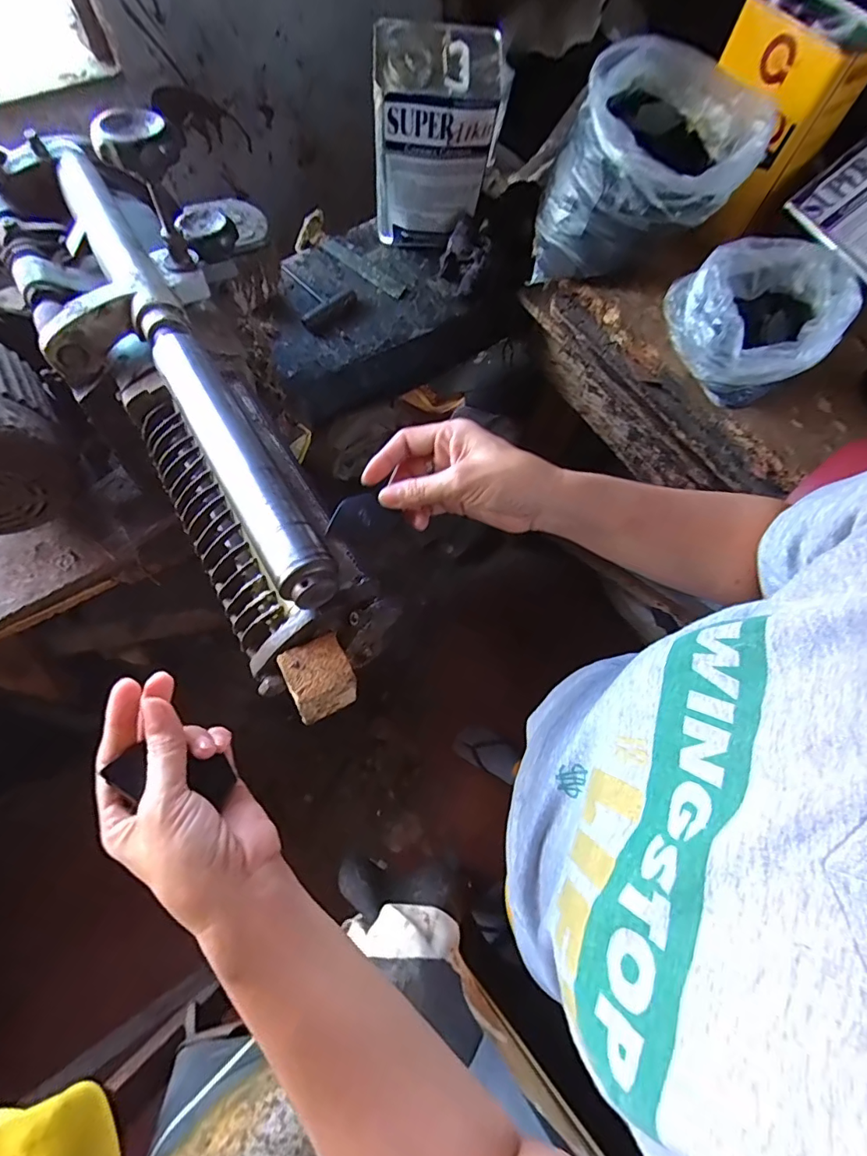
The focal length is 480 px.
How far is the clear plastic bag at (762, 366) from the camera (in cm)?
60.9
